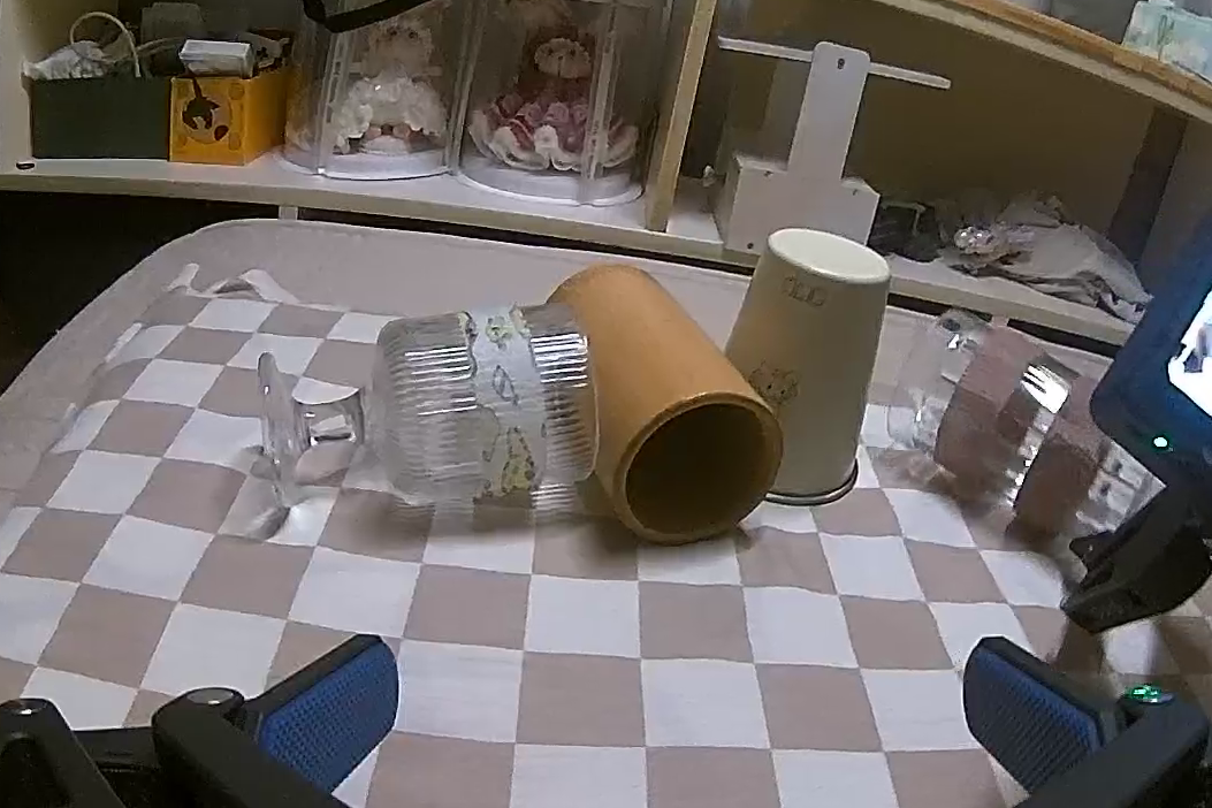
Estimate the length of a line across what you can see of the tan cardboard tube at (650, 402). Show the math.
Real span: about 6.3 cm
Edges: (597, 449), (715, 346)
Apparent span = sqrt((715 - 597)^2 + (449 - 346)^2) = 157 px
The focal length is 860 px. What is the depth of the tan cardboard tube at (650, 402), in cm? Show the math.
Depth = focal length * real span / apparent span = 860 * 6.3 / 157 = 34.5 cm
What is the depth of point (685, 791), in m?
0.24
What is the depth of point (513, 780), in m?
0.23
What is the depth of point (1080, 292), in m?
0.87
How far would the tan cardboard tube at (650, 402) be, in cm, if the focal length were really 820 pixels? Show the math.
Depth = focal length * real span / apparent span = 820 * 6.3 / 157 = 32.9 cm
